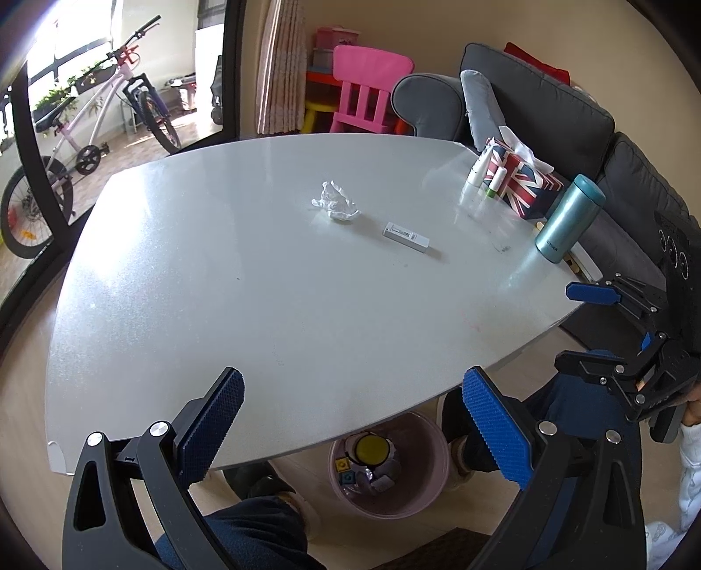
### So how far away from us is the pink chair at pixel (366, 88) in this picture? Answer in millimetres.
918

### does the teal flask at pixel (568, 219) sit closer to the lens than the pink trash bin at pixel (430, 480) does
Yep

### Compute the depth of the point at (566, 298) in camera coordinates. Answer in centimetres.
33.2

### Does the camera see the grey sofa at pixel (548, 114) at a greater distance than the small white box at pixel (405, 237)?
Yep

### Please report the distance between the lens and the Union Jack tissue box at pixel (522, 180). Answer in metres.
0.407

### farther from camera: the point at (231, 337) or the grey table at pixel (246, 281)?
grey table at pixel (246, 281)

